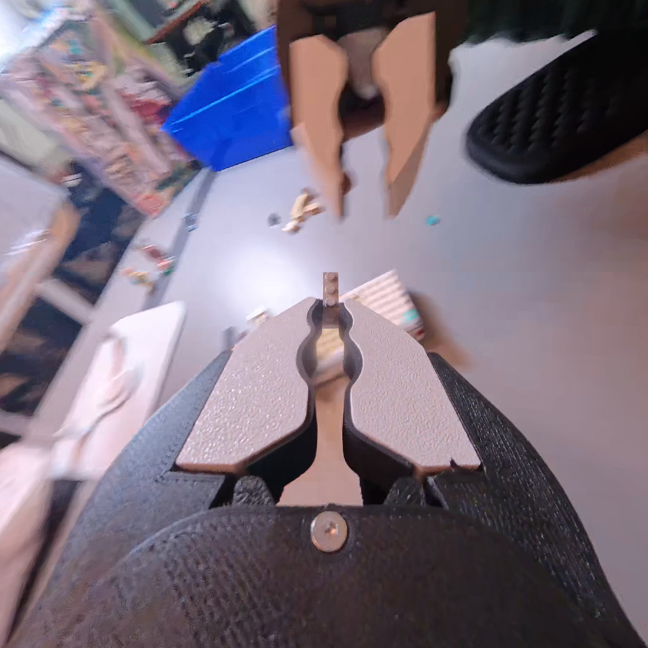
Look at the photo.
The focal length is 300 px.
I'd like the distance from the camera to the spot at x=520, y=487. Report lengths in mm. Depth: 59 mm.
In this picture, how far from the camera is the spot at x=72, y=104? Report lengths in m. It's roughly 0.494 m from the lens.
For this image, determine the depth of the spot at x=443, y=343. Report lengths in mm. Maybe 237 mm.
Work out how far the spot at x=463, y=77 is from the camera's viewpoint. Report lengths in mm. 382 mm from the camera.
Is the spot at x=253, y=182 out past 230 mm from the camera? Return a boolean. true
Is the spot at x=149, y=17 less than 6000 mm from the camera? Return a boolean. true
